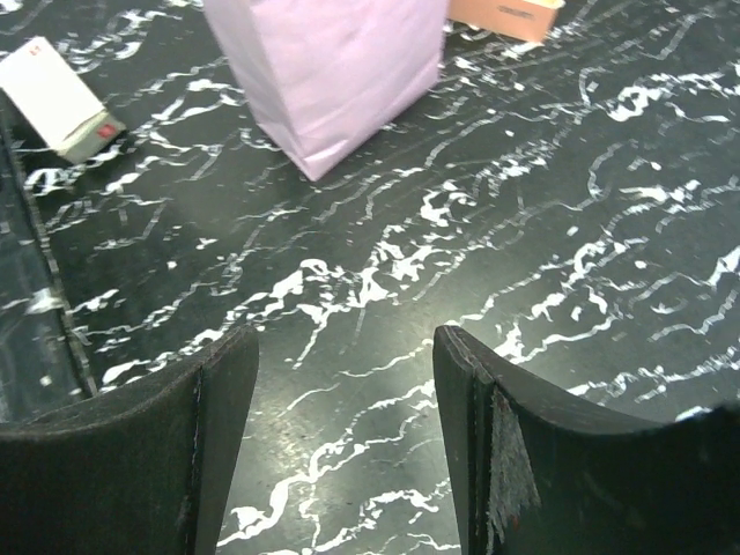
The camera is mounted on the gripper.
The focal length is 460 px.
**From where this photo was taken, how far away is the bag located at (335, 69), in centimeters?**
28.3 centimeters

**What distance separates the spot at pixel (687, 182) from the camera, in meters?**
0.380 meters

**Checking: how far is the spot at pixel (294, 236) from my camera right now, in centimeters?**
38.9 centimeters

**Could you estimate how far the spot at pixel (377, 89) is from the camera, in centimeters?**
33.5 centimeters

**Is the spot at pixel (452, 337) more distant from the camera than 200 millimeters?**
No

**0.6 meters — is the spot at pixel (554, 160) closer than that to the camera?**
Yes

